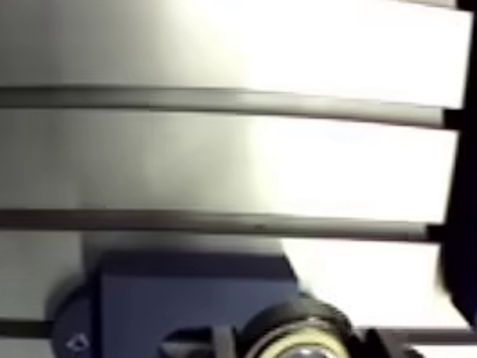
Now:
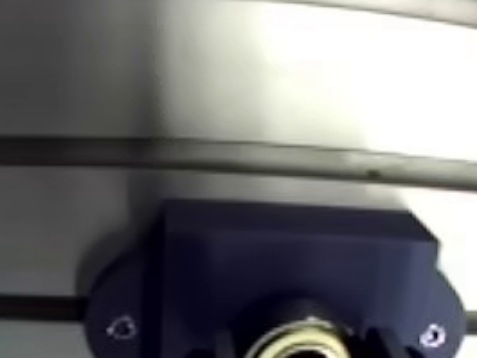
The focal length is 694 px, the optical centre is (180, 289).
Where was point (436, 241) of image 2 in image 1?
[296, 279]
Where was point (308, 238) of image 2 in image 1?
[202, 280]
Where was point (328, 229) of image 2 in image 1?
[217, 272]
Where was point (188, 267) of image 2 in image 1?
[119, 301]
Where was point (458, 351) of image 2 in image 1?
hidden
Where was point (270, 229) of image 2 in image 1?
[175, 274]
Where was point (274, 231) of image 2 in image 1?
[178, 275]
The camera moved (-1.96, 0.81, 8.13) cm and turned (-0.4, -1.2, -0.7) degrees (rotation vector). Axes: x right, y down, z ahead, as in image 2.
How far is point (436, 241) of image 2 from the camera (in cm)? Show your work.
Match in image 1: (296, 279)
Lens distortion: too large to triangulate
Depth by eye ≈ 17.8 cm
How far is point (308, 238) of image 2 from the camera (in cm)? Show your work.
Match in image 1: (202, 280)
Lens distortion: small
With the camera's turn undone = (202, 280) rotated by (0.4, 1.2, 0.7) degrees = (217, 276)
Shift in x = 217 - 308 = -91 px
Pixels from centre = 217 - 180 = 37 px
Depth = (focal length · move right - pixels from centre · move ahead) / shift = (694 · (-1.96) - 37 · 8.13) / (-91) = (-1360.24 - 300.81) / (-91) = -1661.05 / (-91) = 18.3 cm
